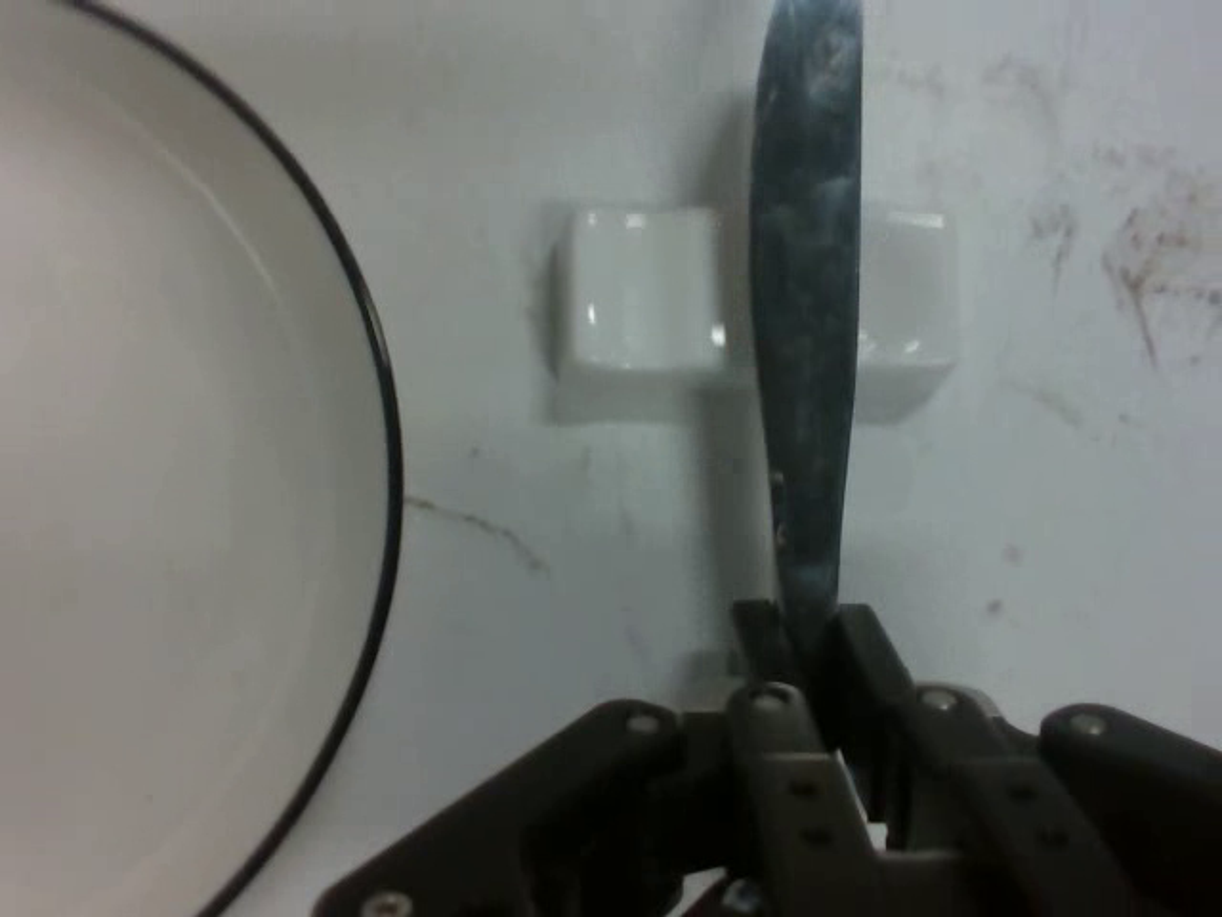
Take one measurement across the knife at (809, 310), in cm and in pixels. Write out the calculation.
Real span ≈ 1.6 cm
Edge pixels: (753, 310), (858, 311)
Span in the image = √((858 - 753)² + (311 - 310)²) = 105 px
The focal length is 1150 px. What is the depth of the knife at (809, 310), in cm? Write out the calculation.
Depth = focal length × real span / span in the image = 1150 × 1.6 / 105 = 17.5 cm
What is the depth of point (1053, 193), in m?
0.229
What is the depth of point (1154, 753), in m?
0.127
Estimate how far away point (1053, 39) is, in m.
0.235
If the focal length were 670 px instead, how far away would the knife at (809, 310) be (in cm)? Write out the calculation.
Depth = focal length × real span / span in the image = 670 × 1.6 / 105 = 10.2 cm
